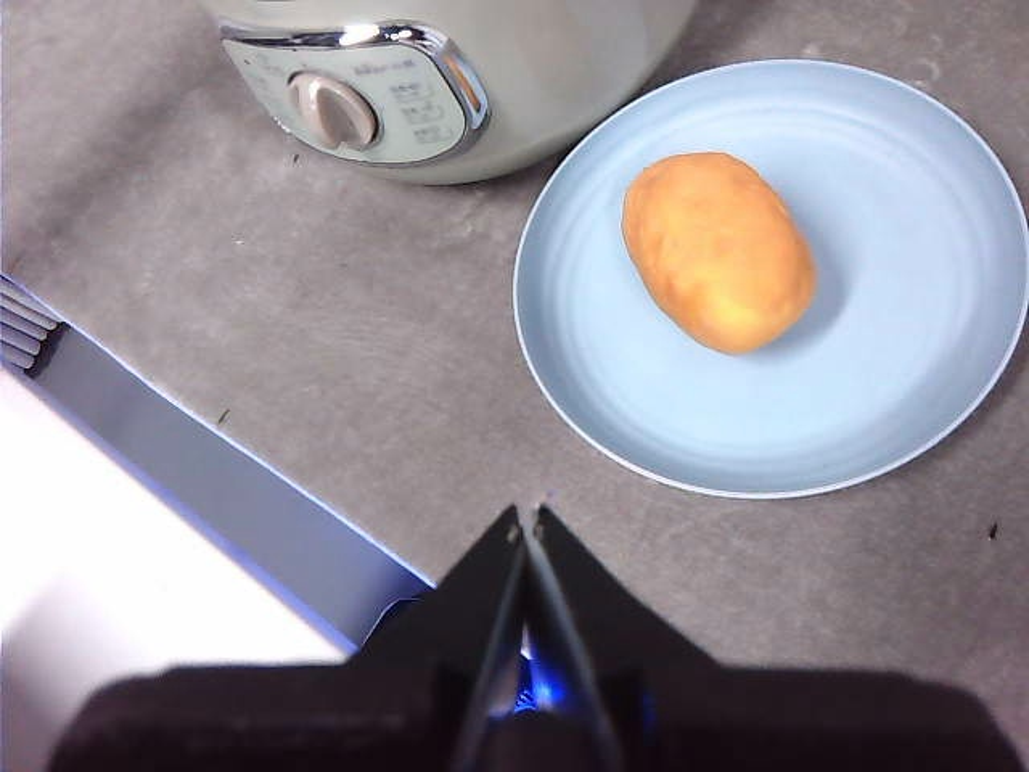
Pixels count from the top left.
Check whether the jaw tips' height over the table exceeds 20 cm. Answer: nope
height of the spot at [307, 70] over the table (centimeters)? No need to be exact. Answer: 10 cm
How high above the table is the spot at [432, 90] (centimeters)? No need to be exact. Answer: 9 cm
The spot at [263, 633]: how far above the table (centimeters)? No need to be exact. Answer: 0 cm
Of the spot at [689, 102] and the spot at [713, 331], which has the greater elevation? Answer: the spot at [713, 331]
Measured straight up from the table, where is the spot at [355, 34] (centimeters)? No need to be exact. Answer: 11 cm
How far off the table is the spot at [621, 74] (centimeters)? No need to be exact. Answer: 4 cm
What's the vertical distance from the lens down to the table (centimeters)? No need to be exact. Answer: 30 cm
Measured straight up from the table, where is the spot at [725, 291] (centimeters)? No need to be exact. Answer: 6 cm
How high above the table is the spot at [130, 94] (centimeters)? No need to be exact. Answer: 0 cm
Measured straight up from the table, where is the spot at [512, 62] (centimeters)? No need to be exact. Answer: 8 cm
